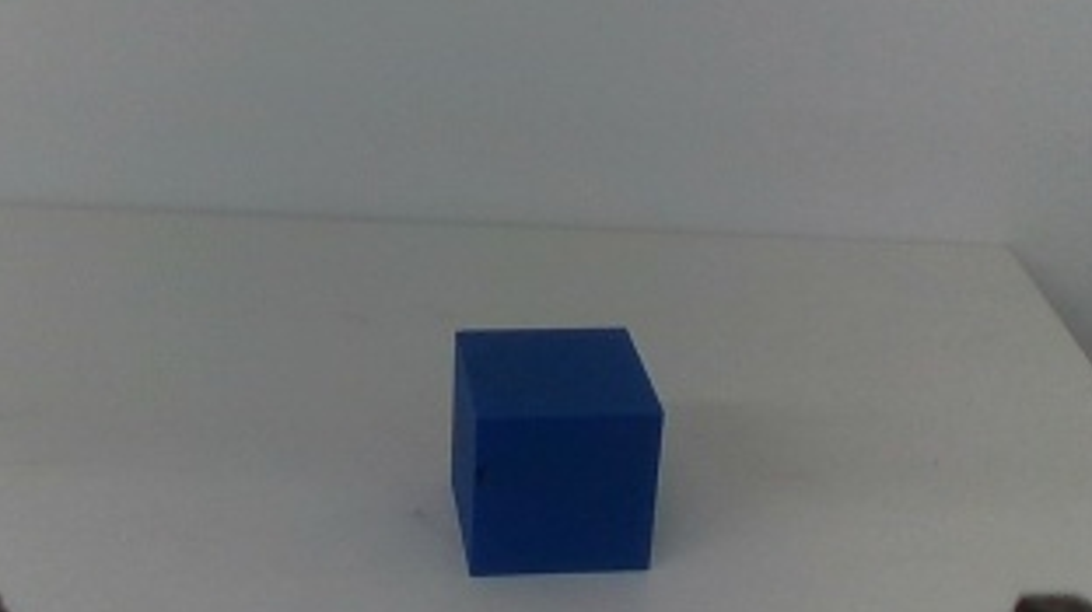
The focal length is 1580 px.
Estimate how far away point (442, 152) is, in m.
0.657
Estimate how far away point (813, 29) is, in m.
0.624
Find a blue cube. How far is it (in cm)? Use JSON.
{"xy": [554, 417], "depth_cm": 41.0}
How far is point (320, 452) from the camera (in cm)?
49.2
